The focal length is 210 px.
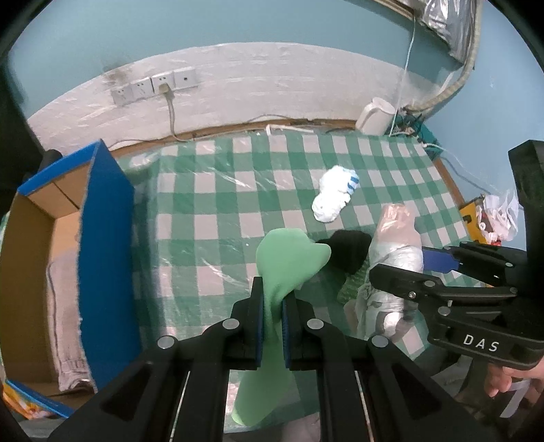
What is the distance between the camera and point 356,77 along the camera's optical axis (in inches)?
28.80

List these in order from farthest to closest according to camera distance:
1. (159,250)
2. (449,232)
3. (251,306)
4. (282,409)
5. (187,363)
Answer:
1. (449,232)
2. (159,250)
3. (282,409)
4. (251,306)
5. (187,363)

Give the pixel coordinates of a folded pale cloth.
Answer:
(65, 323)

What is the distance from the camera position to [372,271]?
13.8 cm

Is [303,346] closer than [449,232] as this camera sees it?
Yes

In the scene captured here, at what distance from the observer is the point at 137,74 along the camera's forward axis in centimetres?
49.9

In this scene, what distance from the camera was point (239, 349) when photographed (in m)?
0.067

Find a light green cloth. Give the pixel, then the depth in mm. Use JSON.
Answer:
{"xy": [289, 258], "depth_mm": 119}

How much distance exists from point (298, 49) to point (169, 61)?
0.465m

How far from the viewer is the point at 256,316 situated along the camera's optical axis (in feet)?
0.277

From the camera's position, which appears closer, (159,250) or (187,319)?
(187,319)

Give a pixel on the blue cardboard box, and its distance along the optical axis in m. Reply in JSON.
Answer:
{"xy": [106, 258], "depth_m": 0.167}

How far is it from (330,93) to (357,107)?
195 mm

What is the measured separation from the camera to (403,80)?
0.738 m

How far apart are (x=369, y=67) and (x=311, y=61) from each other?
28.7 cm

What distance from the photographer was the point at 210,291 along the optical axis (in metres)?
0.225

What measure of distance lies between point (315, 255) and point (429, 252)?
0.340ft

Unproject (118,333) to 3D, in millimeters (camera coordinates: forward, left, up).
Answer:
(145, 152, -110)

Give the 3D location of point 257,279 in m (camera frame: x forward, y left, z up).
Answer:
(0.115, 0.008, -0.033)

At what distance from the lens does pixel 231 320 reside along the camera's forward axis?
7.9cm

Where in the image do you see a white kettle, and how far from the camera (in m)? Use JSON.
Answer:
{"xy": [374, 117], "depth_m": 0.760}
